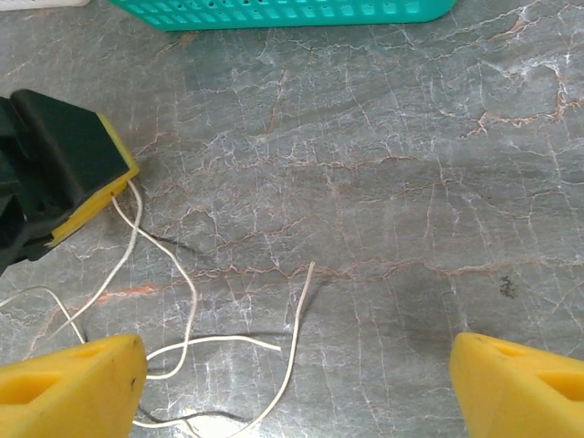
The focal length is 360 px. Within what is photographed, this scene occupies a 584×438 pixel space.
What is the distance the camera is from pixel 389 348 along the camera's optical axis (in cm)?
15.6

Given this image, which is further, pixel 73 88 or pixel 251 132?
pixel 73 88

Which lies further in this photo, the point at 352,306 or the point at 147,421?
the point at 147,421

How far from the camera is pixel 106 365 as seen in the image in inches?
3.01

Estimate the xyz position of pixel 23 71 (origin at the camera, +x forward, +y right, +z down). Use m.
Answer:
(0.291, -0.224, -0.119)

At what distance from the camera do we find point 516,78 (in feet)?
0.538

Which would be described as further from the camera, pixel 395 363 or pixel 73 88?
pixel 73 88

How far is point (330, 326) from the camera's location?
0.544 feet

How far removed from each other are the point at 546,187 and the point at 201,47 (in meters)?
0.211

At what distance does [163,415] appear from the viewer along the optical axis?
183 mm

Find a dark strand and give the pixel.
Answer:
[218,413]

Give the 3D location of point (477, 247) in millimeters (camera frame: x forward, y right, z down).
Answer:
(153, 79, 14)

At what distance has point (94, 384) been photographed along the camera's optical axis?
0.072 metres

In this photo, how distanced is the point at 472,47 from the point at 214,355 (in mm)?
200

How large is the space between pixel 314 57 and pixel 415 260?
0.125 metres

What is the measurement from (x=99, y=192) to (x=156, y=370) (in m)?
0.099

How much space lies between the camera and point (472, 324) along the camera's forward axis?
14.8cm

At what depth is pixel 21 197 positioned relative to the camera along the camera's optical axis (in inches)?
5.37
